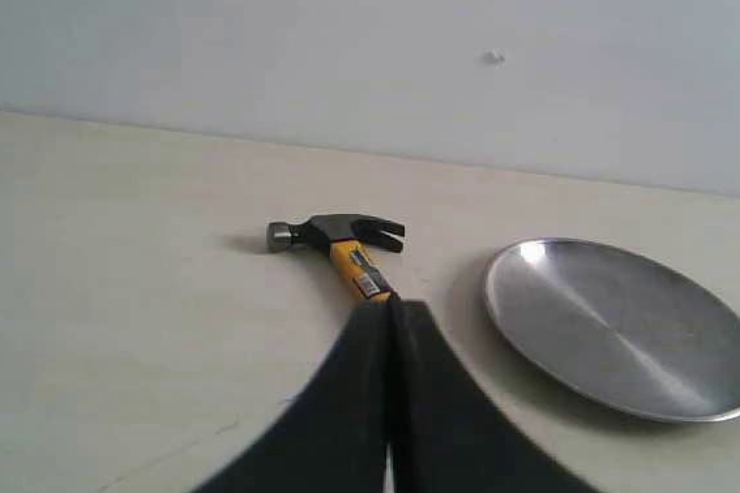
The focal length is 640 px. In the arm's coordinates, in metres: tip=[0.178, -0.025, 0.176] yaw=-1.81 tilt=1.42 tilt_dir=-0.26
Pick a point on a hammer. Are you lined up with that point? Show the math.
Hammer: pixel (341, 239)
Where the gripper would land if lowered vertically: below the image
Offset right in the image ≈ -0.010 m
Offset up in the image ≈ 0.321 m
Image right, in the arm's axes = (cos(yaw), sin(yaw)) = (cos(-1.81), sin(-1.81)) = (-0.237, -0.972)
Image up, in the arm's axes = (-sin(yaw), cos(yaw)) = (0.972, -0.237)
Move = offset right * image right + offset up * image up = -0.010 * (-0.237, -0.972) + 0.321 * (0.972, -0.237) = (0.314, -0.066) m
New position = tip + move = (0.178, -0.025) + (0.314, -0.066) = (0.492, -0.091) m
Distance to move = sqrt(0.314^2 + (-0.066)^2) = 0.321 m
Lined up (within 0.02 m)? 0.321 >= 0.02, so no
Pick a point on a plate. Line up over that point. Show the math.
Plate: pixel (621, 329)
Where the gripper would land if lowered vertically: below the image
Offset right in the image ≈ 0.206 m
Offset up in the image ≈ 0.278 m
Image right, in the arm's axes = (cos(yaw), sin(yaw)) = (cos(-1.81), sin(-1.81)) = (-0.237, -0.972)
Image up, in the arm's axes = (-sin(yaw), cos(yaw)) = (0.972, -0.237)
Move = offset right * image right + offset up * image up = 0.206 * (-0.237, -0.972) + 0.278 * (0.972, -0.237) = (0.221, -0.266) m
New position = tip + move = (0.178, -0.025) + (0.221, -0.266) = (0.399, -0.291) m
Distance to move = sqrt(0.221^2 + (-0.266)^2) = 0.346 m
Lined up to begin with (within 0.02 m)? 0.346 >= 0.02, so no
